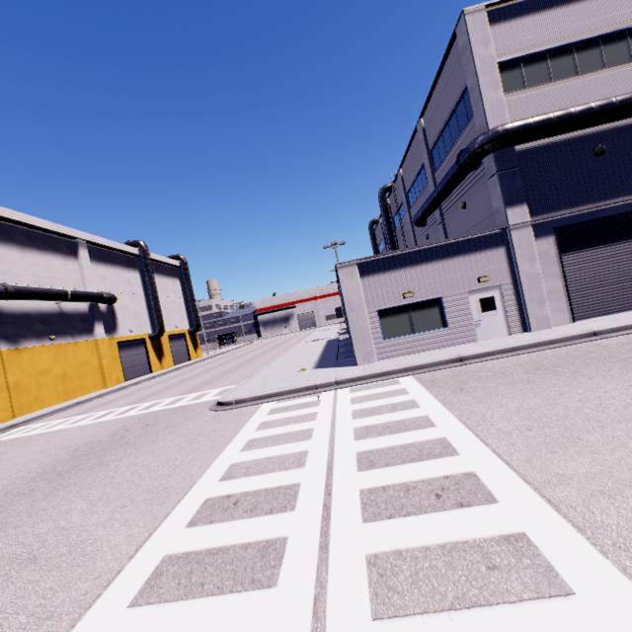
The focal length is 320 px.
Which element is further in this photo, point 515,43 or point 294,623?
point 515,43

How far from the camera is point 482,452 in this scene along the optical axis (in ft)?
18.4

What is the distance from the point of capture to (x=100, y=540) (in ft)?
17.6

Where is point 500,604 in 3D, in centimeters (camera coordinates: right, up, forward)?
(171, -267, 293)

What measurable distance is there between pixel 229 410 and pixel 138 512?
261 inches

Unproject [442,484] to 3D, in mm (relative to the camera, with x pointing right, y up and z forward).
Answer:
(1976, -2622, 4922)

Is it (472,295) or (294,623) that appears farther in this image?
(472,295)

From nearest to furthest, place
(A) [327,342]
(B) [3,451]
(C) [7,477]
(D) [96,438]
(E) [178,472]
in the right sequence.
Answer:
(E) [178,472]
(C) [7,477]
(D) [96,438]
(B) [3,451]
(A) [327,342]

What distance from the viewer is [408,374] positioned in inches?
479

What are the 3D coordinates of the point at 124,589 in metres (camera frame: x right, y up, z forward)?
(-2.49, -3.56, 4.12)

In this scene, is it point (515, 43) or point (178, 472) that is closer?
point (178, 472)

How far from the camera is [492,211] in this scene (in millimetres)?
15836

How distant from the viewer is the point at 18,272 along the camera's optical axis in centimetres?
2500

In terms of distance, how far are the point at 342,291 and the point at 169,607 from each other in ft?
41.2

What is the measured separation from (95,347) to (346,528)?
114 ft

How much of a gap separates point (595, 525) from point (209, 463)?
716 centimetres

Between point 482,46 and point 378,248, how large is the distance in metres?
36.2

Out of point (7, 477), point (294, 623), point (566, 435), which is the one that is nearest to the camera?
point (294, 623)

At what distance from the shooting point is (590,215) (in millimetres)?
14258

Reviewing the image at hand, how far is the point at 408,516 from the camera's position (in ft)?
14.3

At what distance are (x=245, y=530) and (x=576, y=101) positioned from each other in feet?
67.2

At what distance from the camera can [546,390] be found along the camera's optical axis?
7.83m

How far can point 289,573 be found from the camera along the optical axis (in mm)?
3809
